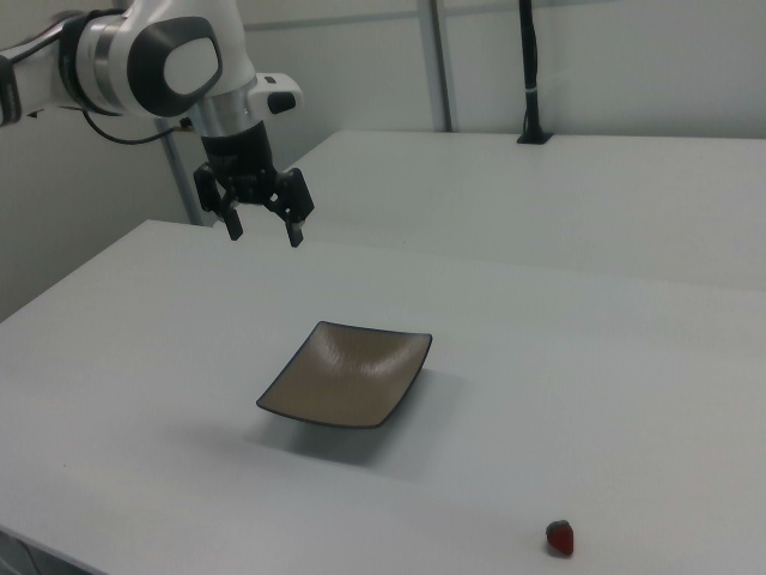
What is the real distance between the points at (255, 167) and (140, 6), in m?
0.21
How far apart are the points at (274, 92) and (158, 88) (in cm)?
15.8
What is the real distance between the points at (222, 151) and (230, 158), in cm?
1.2
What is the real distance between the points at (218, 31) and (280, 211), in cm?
22.6
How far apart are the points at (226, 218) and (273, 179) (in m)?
0.10
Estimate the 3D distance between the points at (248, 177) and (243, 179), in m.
0.008
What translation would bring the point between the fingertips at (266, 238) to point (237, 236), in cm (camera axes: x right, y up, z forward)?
-4.0, 0.4, 1.4
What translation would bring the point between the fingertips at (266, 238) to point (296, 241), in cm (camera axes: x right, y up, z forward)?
4.2, -0.5, -2.8
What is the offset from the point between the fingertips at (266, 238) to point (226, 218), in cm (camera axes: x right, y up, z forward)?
-4.9, 2.5, -1.2
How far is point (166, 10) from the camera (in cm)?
70.0
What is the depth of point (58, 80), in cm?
72.6
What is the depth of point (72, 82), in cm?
72.1
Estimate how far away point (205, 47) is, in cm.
71.8
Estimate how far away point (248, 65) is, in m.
0.80
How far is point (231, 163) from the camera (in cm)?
83.8
